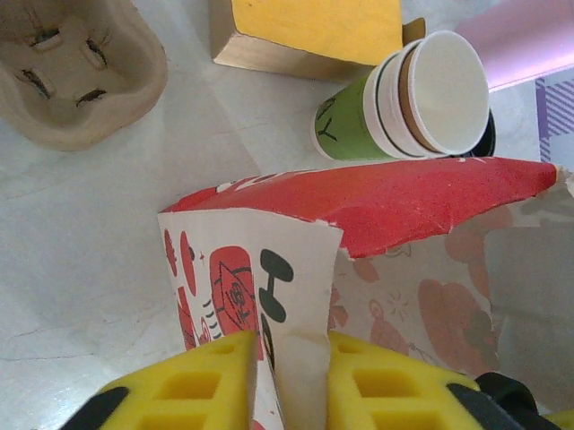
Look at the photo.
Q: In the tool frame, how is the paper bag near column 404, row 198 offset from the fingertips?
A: right: 0.029 meters, then up: 0.039 meters, then forward: 0.010 meters
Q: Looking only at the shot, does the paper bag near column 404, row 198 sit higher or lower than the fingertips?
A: higher
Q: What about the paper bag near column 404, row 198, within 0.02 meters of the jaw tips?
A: nope
